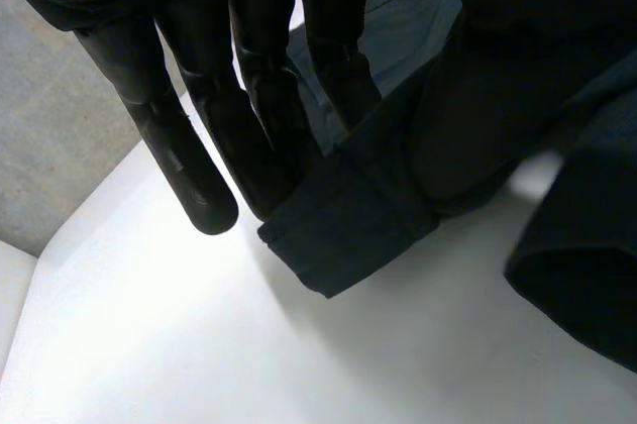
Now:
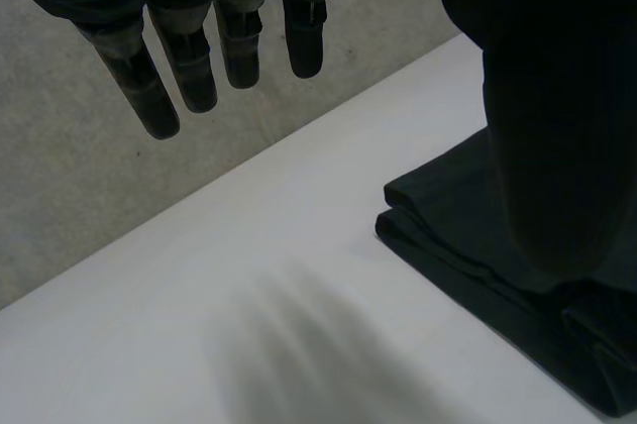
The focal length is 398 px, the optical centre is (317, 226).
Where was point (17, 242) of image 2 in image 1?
[49, 148]
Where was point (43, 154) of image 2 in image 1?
[35, 31]
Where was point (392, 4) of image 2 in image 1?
out of view
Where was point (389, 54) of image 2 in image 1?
out of view
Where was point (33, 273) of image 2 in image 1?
[79, 180]
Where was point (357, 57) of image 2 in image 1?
out of view
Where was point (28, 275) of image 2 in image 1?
[75, 183]
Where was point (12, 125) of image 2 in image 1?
out of view
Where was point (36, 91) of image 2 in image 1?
out of view
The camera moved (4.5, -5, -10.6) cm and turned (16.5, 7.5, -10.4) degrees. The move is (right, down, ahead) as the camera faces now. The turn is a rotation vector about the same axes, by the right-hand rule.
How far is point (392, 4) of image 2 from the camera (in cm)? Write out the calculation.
Match in image 1: out of view, so can't triangulate
Depth: about 76.1 cm
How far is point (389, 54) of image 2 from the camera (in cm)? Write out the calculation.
Match in image 1: out of view, so can't triangulate
Depth: about 78.7 cm
